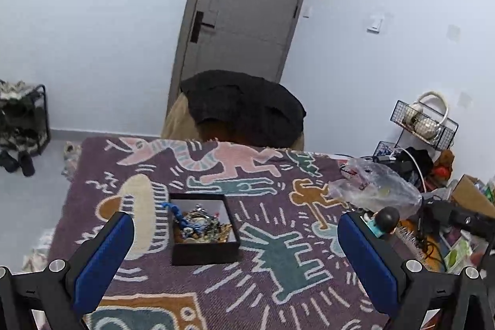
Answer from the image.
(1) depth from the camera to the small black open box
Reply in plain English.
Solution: The depth is 33.7 centimetres.
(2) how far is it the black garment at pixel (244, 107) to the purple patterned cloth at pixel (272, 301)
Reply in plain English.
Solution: My estimate is 68.0 centimetres.
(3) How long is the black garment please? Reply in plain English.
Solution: It measures roughly 48.7 centimetres.
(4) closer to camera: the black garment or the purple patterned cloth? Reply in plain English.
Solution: It looks like the purple patterned cloth is nearer.
